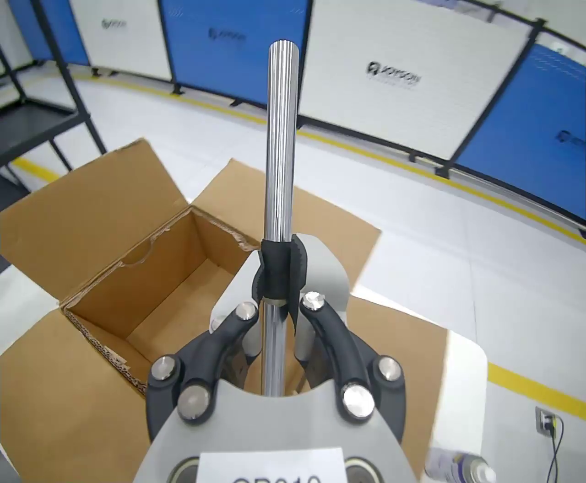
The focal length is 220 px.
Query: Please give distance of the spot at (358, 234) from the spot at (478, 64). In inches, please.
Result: roughly 81.4 in
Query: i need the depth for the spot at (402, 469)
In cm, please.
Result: roughly 5.8 cm
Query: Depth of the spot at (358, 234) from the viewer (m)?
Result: roughly 0.337 m
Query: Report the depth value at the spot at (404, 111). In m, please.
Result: roughly 1.778 m
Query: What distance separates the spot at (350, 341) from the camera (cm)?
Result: roughly 7.8 cm
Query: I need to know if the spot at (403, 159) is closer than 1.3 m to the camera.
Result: no
